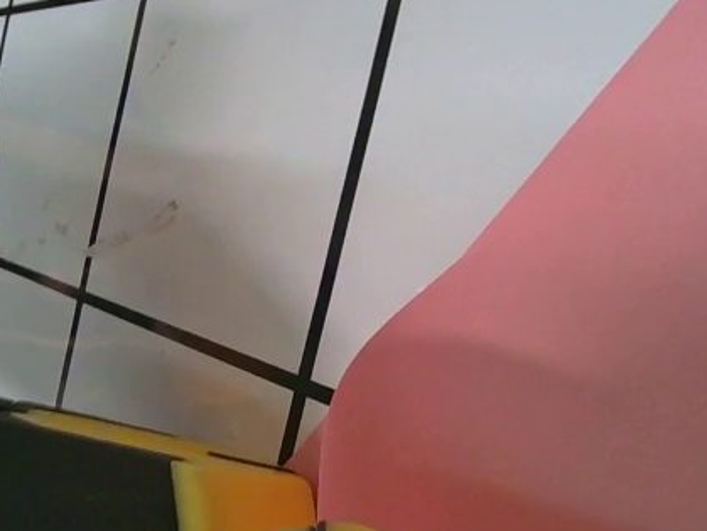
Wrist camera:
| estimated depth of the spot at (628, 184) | 0.115 m |
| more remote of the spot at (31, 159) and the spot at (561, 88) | The spot at (31, 159) |
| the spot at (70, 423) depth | 0.119 m |
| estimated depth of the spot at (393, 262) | 0.140 m |
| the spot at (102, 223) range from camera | 0.209 m |
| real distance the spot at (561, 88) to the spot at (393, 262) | 0.045 m |
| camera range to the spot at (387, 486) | 0.132 m |
